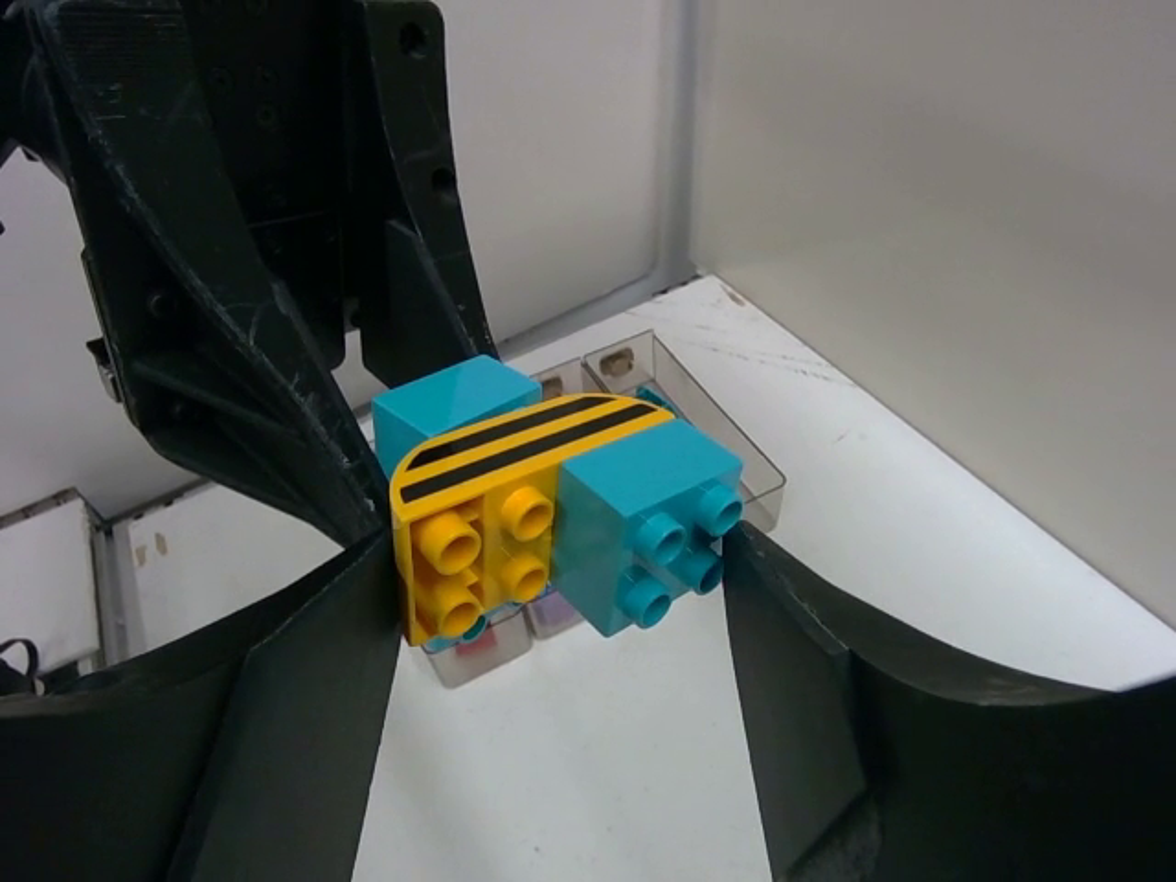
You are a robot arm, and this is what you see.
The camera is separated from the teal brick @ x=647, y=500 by 13cm.
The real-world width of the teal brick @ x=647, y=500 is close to 4cm.
